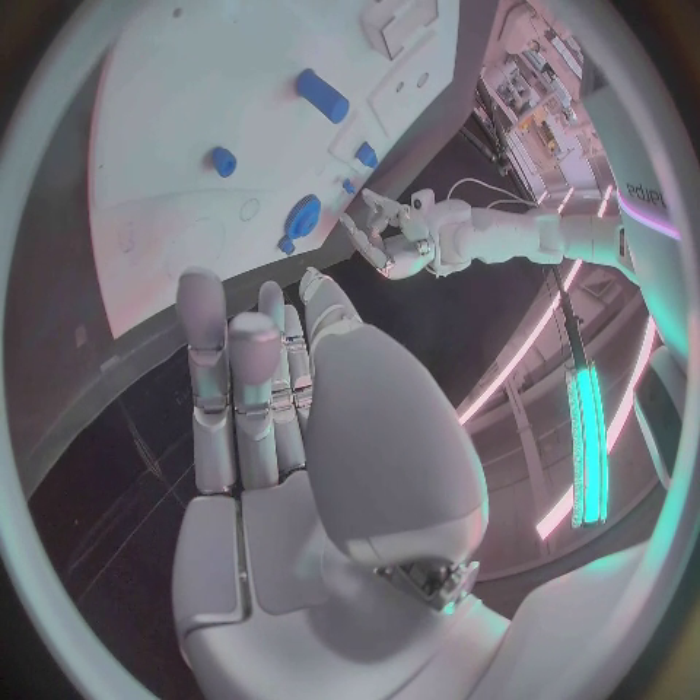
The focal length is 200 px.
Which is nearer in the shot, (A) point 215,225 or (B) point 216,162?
(B) point 216,162

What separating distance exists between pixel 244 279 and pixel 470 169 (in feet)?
2.609

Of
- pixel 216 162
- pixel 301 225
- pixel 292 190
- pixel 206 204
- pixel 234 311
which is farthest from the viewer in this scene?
pixel 234 311

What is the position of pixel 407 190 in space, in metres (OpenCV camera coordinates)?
(0.239, -0.471, 0.618)

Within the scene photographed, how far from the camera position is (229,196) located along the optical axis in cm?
13.9

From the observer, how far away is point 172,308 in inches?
7.37

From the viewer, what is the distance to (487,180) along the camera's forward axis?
50.8cm

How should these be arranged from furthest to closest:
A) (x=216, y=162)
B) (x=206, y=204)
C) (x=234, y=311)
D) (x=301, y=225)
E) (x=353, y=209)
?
(x=353, y=209) > (x=234, y=311) > (x=301, y=225) > (x=206, y=204) > (x=216, y=162)

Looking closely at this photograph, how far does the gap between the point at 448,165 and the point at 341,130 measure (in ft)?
2.057

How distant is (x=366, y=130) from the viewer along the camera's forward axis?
0.195 meters

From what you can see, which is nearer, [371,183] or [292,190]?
[292,190]

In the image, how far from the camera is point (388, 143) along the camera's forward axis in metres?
0.259

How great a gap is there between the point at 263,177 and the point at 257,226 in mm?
62

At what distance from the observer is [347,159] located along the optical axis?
0.222 meters

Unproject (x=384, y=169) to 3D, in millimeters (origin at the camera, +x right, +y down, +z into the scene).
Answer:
(88, -306, 349)

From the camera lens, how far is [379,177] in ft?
1.197

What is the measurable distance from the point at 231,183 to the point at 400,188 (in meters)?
0.605

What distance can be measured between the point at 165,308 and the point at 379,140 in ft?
1.112

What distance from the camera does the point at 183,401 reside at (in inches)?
24.17

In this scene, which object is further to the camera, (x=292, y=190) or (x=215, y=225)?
(x=292, y=190)

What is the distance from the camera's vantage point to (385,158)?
301 millimetres

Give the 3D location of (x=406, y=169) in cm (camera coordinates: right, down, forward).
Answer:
(17.2, -39.2, 43.8)

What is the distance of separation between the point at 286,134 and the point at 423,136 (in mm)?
377
